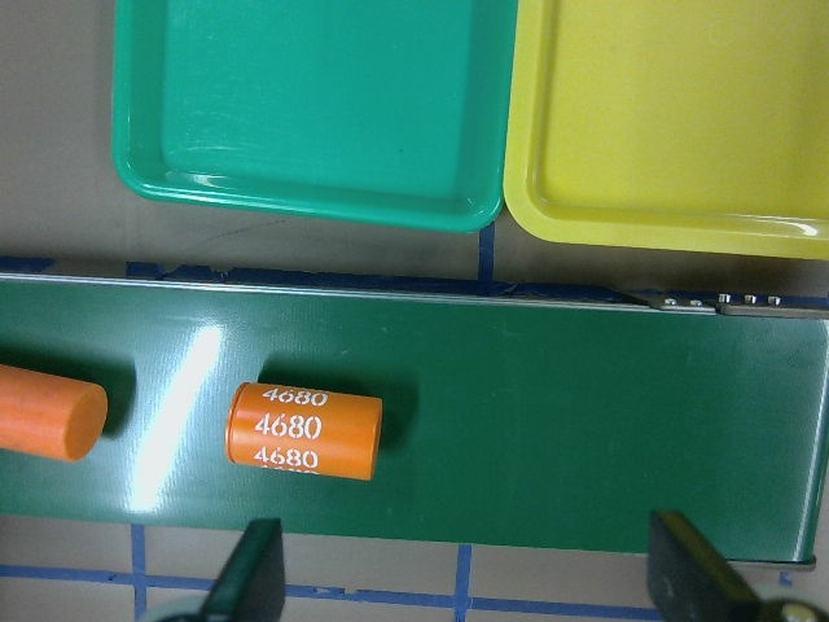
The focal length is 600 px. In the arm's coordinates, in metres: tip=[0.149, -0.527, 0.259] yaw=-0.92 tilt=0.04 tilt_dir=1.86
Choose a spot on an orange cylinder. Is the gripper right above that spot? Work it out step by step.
Orange cylinder: pixel (286, 428)
Spot straight below the gripper: (450, 379)
Offset right in the image: about -0.088 m
Offset up in the image: about -0.018 m
Image right, in the arm's axes = (cos(yaw), sin(yaw)) = (cos(-0.92), sin(-0.92)) = (0.606, -0.796)
Image up, in the arm's axes = (-sin(yaw), cos(yaw)) = (0.796, 0.606)
Move = offset right * image right + offset up * image up = -0.088 * (0.606, -0.796) + (-0.018) * (0.796, 0.606) = (-0.068, 0.059) m
New position = tip + move = (0.149, -0.527) + (-0.068, 0.059) = (0.081, -0.468) m
Length of the move = sqrt((-0.068)^2 + 0.059^2) = 0.090 m
Lined up (within 0.02 m)? 0.090 >= 0.02, so no
